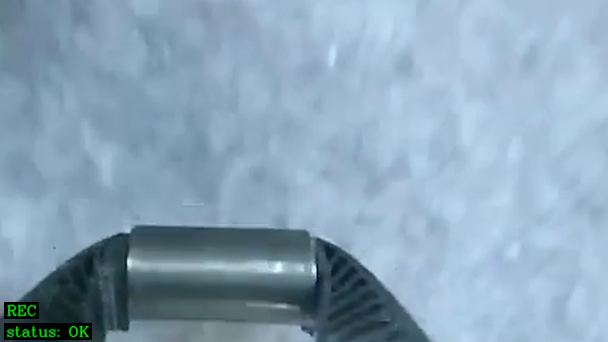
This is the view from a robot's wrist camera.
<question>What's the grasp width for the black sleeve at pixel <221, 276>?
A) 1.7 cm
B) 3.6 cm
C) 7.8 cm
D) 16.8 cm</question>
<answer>A</answer>
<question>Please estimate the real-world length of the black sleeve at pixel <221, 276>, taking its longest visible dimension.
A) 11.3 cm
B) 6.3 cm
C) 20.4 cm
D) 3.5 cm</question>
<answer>D</answer>
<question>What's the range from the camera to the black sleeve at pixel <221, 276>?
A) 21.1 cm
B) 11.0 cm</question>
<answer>B</answer>
